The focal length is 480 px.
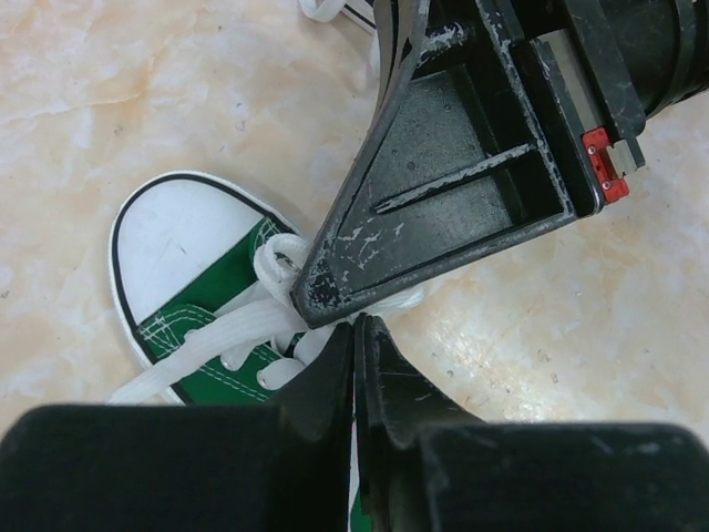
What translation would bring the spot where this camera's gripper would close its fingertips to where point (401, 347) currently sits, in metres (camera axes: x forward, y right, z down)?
(0.093, 0.022, 0.022)

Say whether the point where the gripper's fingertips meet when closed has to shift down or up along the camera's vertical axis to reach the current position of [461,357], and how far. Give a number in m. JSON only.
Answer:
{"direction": "down", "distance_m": 0.027}

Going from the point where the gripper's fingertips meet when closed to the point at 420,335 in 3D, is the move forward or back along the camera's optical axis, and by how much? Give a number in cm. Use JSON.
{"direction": "forward", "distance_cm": 9.5}

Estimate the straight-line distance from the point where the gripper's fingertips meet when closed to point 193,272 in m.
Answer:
0.087

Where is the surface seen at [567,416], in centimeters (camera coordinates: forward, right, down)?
(23.9, 10.8, 7.6)

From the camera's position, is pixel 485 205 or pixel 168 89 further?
pixel 168 89

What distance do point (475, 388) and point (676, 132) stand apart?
8.34 inches

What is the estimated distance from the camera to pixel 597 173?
0.405ft

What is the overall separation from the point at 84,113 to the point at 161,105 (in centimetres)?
4.1

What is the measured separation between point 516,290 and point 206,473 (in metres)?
0.245

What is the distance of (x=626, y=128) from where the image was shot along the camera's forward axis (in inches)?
4.86

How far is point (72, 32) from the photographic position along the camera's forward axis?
0.276 m

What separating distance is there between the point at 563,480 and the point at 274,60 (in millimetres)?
293

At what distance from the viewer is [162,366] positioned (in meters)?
0.189

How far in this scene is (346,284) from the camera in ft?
0.427

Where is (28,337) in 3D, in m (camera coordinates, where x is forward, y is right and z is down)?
(0.226, -0.154, 0.034)

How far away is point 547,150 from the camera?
5.05 inches

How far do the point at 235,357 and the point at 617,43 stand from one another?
16.5 cm

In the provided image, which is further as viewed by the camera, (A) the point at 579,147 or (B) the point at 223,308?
(B) the point at 223,308

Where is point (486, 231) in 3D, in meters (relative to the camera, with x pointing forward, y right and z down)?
(0.137, 0.038, -0.010)

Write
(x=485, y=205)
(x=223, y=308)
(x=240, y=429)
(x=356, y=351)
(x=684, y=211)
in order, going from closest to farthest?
(x=240, y=429), (x=356, y=351), (x=485, y=205), (x=223, y=308), (x=684, y=211)

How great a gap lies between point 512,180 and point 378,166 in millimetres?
40

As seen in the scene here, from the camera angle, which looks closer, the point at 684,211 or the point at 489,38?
the point at 489,38

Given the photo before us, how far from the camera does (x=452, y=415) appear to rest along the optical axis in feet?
0.260

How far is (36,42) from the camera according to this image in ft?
0.891

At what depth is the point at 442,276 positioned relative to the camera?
0.836ft

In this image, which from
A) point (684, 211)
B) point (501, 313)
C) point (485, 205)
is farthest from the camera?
point (684, 211)
